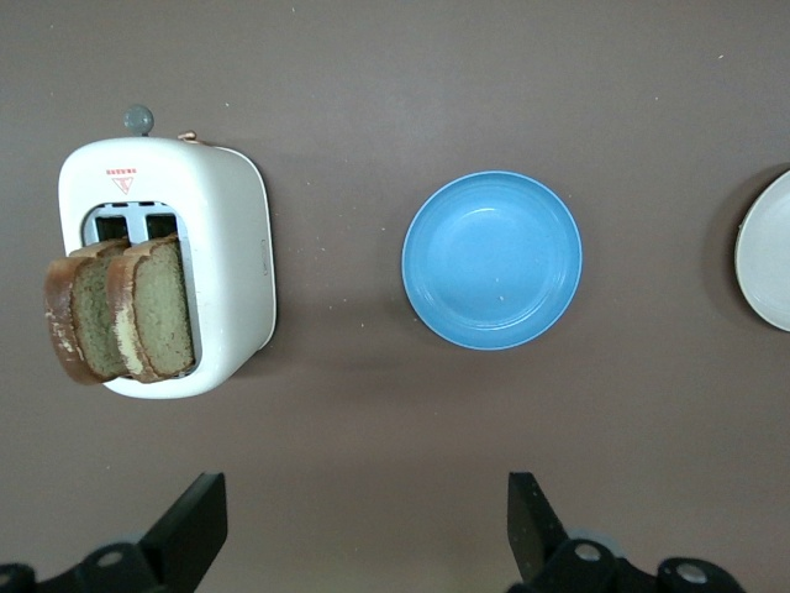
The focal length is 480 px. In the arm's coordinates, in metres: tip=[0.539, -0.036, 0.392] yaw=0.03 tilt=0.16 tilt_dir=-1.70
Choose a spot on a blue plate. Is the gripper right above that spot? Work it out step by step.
Blue plate: pixel (491, 247)
Spot straight below the gripper: (398, 272)
Error right in the image ≈ 0.106 m
Error up in the image ≈ 0.028 m
Image right, in the arm's axes = (cos(yaw), sin(yaw)) = (cos(0.03), sin(0.03)) = (1.000, 0.030)
Image up, in the arm's axes = (-sin(yaw), cos(yaw)) = (-0.030, 1.000)
Move = error right × image right + error up × image up = 0.106 × (1.000, 0.030) + 0.028 × (-0.030, 1.000) = (0.105, 0.031) m
Target = tip + move = (0.539, -0.036) + (0.105, 0.031) = (0.644, -0.005) m
Distance to move = √(0.105² + 0.031²) = 0.109 m
Lined up (within 0.02 m)? 0.109 ≥ 0.02, so no
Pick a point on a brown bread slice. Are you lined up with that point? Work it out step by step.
Brown bread slice: pixel (75, 293)
Spot straight below the gripper: (398, 272)
Error right in the image ≈ -0.220 m
Error up in the image ≈ 0.031 m (measured parallel to the ground, though from here the point appears below the landing spot)
Image right, in the arm's axes = (cos(yaw), sin(yaw)) = (cos(0.03), sin(0.03)) = (1.000, 0.030)
Image up, in the arm's axes = (-sin(yaw), cos(yaw)) = (-0.030, 1.000)
Move = error right × image right + error up × image up = -0.220 × (1.000, 0.030) + 0.031 × (-0.030, 1.000) = (-0.221, 0.024) m
Target = tip + move = (0.539, -0.036) + (-0.221, 0.024) = (0.318, -0.012) m
Distance to move = √((-0.221)² + 0.024²) = 0.222 m
Lined up (within 0.02 m)? 0.222 ≥ 0.02, so no
